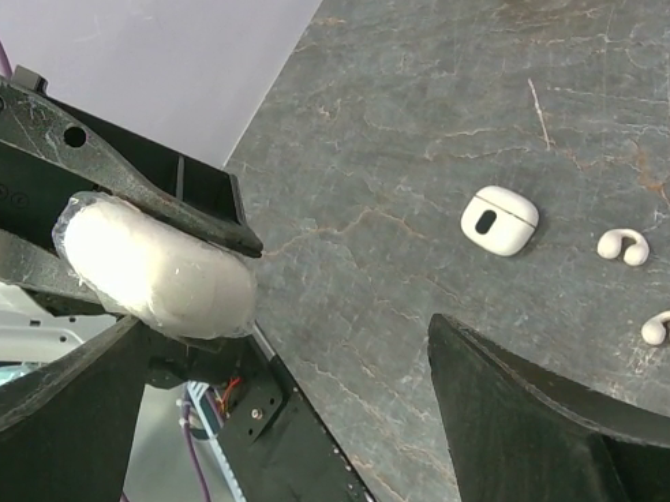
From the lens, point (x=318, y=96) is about 61.9 cm away.
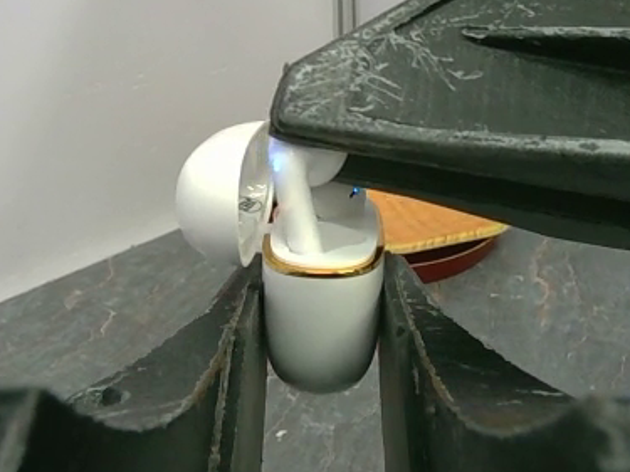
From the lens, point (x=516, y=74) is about 11.4 cm away.
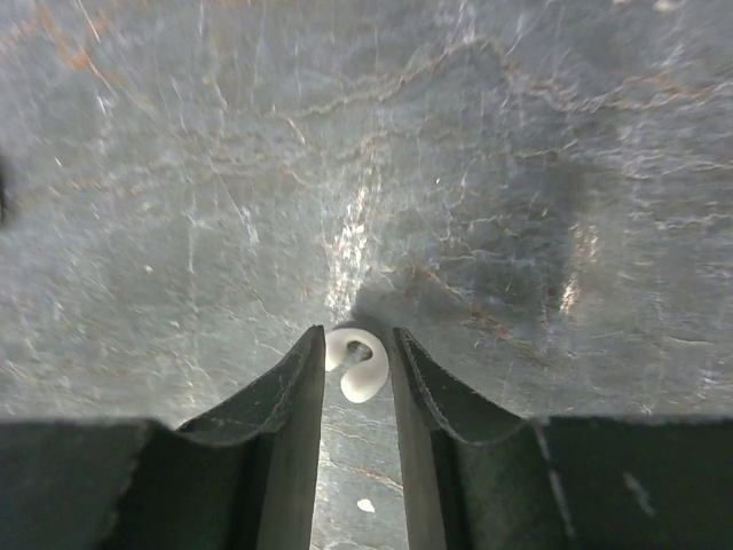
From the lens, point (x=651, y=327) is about 13.2 cm away.
